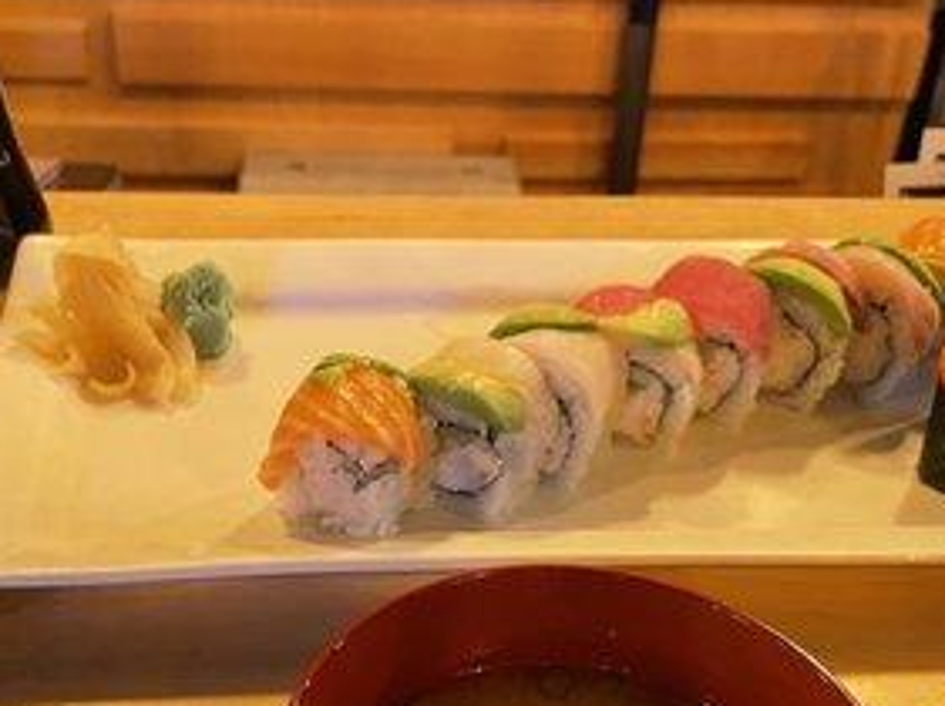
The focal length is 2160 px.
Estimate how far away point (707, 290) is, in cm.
58.1
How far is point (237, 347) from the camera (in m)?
0.606
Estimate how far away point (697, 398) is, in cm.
57.0
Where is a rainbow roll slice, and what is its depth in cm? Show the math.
Location: (570, 381)
Edges: (553, 307), (583, 479)
Apparent size = sqrt((583 - 553)^2 + (479 - 307)^2) = 175 px
True size ≈ 4.4 cm
Distance from the camera = focal length * true size / apparent size = 2160 * 4.4 / 175 = 54.3 cm
